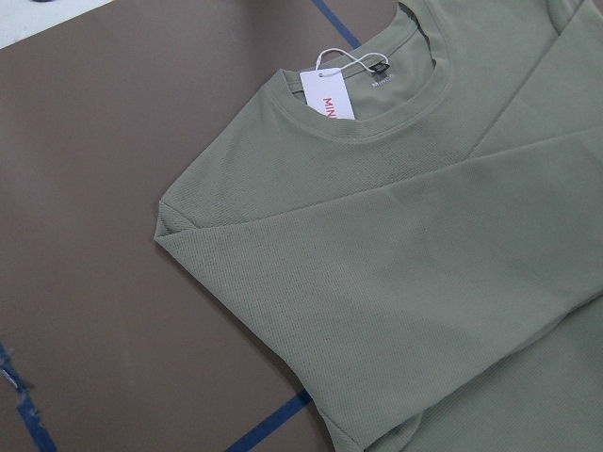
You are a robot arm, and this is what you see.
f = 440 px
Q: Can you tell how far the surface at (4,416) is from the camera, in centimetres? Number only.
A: 30
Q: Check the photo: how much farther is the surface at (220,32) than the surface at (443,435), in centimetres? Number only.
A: 11
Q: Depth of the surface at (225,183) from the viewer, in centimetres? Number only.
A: 37
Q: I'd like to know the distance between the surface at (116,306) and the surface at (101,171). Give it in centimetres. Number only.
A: 11
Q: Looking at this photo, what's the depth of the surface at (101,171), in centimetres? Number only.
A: 36
